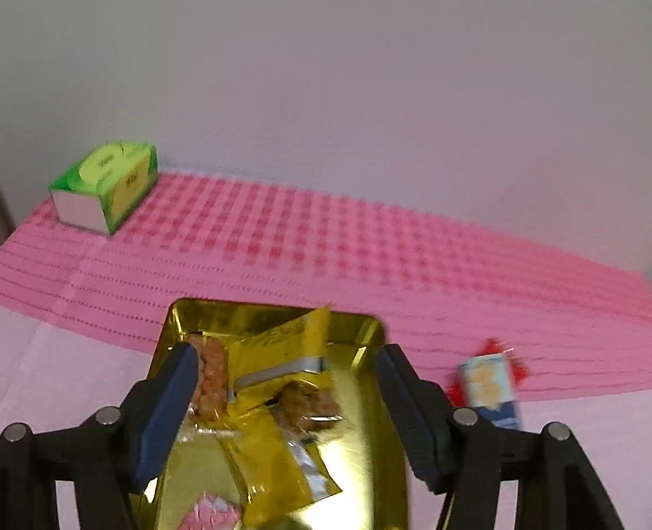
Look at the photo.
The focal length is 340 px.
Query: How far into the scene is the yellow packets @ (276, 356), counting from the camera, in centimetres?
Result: approximately 24cm
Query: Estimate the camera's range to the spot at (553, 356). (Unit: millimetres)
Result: approximately 338mm
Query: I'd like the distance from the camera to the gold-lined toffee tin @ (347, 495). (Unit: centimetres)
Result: approximately 21cm
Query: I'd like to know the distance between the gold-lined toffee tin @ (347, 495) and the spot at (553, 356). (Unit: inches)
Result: approximately 12in
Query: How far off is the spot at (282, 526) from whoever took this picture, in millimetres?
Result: approximately 184mm
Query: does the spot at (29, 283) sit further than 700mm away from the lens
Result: no
